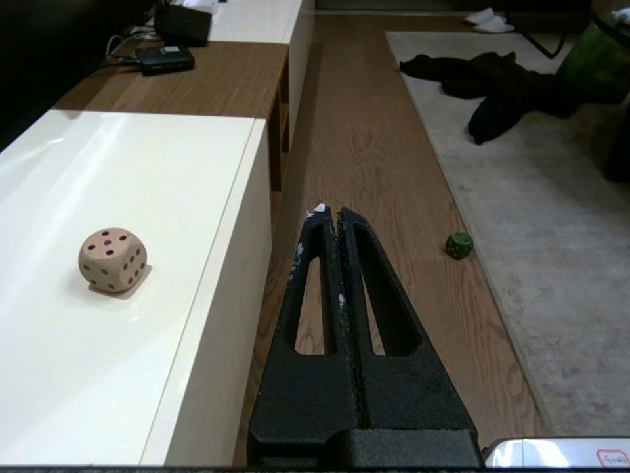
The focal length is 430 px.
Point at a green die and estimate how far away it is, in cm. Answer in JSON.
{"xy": [458, 245], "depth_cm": 100.3}
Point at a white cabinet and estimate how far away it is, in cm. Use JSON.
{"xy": [8, 355], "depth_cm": 36.7}
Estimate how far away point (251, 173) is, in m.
0.575
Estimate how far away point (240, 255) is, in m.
0.545
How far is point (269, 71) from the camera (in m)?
0.790
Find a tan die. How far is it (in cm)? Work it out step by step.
Location: (113, 259)
Edges: (78, 260), (147, 260)
Apparent span = 147 − 78 = 69 px
Real span ≈ 6.2 cm
Distance from the camera = focal length × real span ÷ apparent span = 430 × 6.2 ÷ 69 = 38.6 cm
